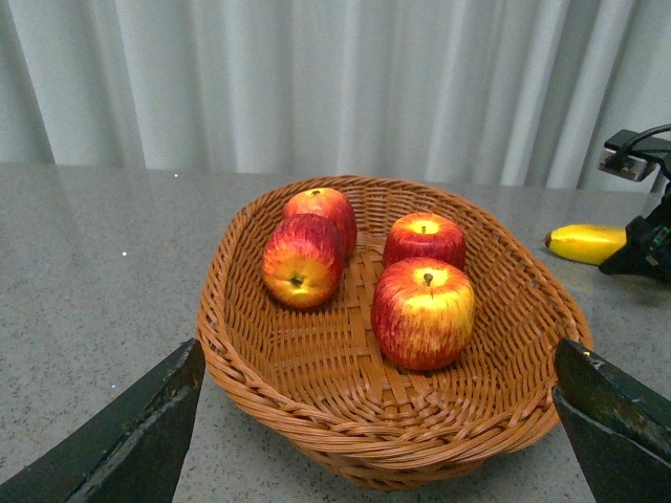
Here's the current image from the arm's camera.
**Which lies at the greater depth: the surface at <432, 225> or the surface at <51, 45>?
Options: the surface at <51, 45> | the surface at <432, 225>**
the surface at <51, 45>

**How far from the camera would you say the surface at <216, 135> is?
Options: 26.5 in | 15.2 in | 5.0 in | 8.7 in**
26.5 in

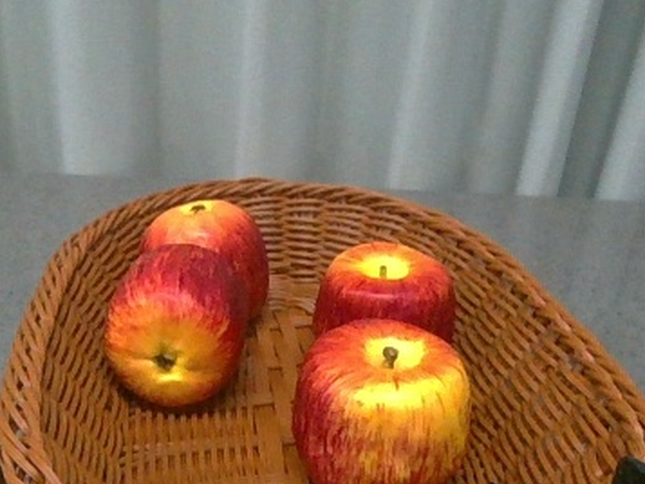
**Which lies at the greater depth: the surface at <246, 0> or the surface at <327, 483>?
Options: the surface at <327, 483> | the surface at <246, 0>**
the surface at <246, 0>

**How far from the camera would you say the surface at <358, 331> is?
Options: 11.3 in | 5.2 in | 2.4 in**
11.3 in

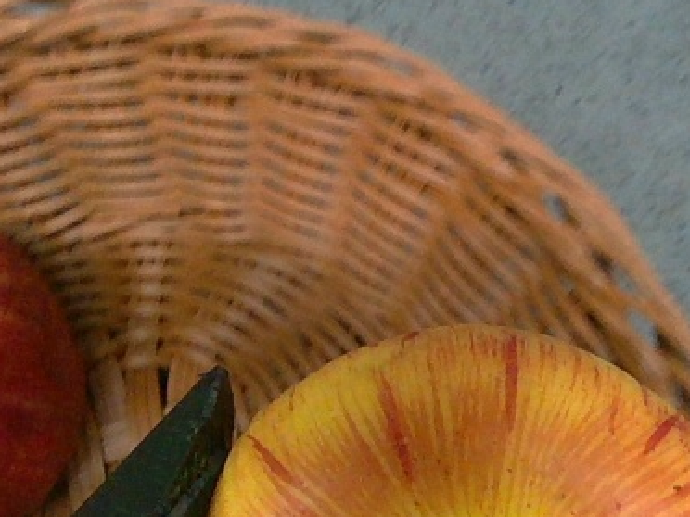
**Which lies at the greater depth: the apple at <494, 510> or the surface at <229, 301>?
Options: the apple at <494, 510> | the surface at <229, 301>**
the surface at <229, 301>

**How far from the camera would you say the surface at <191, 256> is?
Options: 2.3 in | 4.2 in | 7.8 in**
7.8 in

